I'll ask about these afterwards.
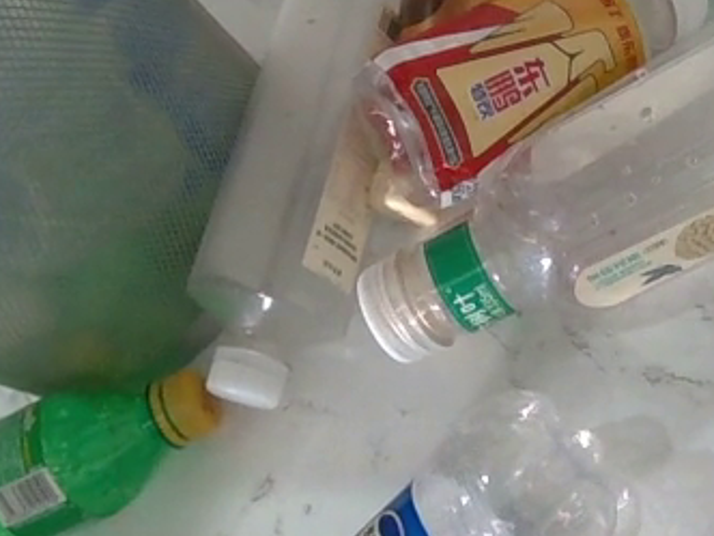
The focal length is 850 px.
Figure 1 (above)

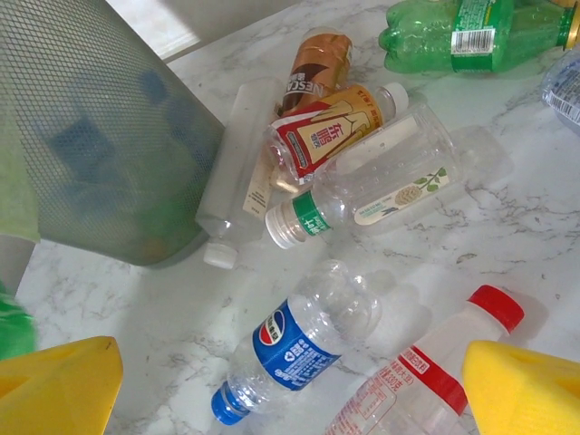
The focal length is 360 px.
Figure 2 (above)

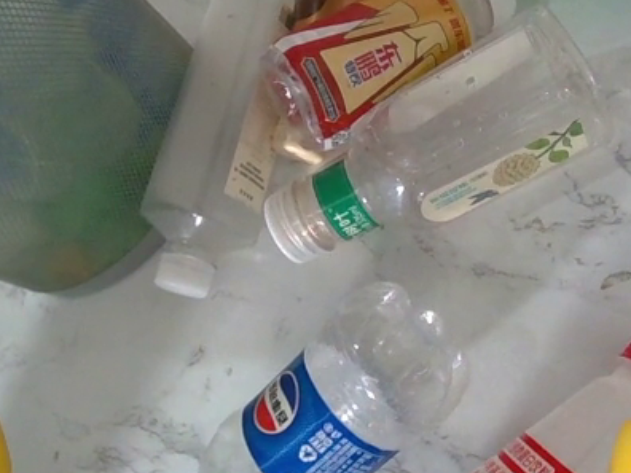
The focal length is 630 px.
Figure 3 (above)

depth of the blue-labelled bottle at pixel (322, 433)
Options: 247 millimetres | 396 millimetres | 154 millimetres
247 millimetres
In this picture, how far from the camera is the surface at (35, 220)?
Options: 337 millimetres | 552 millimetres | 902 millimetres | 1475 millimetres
337 millimetres
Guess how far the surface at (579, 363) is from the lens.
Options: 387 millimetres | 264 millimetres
264 millimetres
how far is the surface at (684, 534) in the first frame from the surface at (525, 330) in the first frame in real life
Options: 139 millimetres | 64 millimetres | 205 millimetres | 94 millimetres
94 millimetres
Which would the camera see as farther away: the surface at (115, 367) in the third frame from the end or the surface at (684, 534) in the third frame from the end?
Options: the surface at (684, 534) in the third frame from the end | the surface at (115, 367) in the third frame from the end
the surface at (115, 367) in the third frame from the end
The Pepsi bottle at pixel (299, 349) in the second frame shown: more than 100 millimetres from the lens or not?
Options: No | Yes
Yes
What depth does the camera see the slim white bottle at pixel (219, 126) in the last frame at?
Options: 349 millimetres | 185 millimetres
349 millimetres
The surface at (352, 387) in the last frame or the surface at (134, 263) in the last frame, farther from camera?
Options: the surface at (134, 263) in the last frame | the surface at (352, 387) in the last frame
the surface at (134, 263) in the last frame
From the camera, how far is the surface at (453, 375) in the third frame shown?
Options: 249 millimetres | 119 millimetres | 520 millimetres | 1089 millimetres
249 millimetres
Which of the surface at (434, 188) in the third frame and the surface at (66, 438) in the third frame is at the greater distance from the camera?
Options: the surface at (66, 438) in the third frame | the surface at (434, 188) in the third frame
the surface at (66, 438) in the third frame
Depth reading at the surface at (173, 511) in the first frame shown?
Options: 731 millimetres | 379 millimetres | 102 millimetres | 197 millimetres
379 millimetres
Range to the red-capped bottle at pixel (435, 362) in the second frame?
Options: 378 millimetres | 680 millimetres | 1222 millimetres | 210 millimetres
210 millimetres
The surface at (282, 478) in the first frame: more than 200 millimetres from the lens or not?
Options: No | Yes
Yes
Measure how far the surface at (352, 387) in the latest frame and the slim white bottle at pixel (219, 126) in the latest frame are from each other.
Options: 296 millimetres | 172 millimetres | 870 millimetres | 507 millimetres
172 millimetres
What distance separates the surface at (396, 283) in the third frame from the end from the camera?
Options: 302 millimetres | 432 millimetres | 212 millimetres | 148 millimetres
302 millimetres
